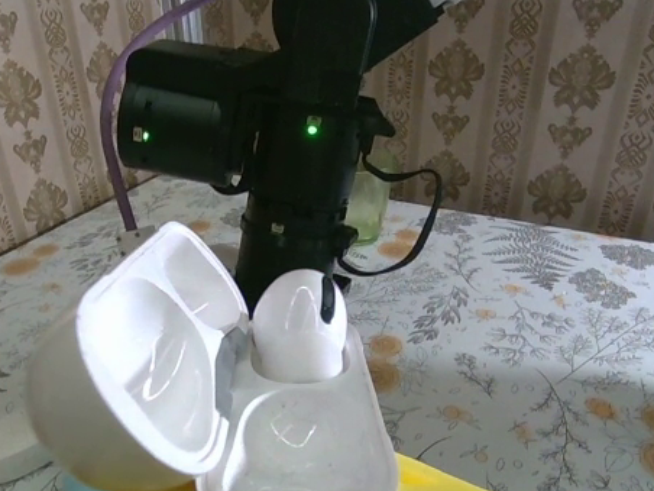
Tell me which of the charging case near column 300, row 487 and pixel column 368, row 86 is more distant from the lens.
pixel column 368, row 86

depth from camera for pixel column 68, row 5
665 mm

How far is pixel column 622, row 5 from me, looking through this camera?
621 mm

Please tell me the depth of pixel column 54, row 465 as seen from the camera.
348 mm

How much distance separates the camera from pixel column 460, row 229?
677 mm

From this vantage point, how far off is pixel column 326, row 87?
264 mm

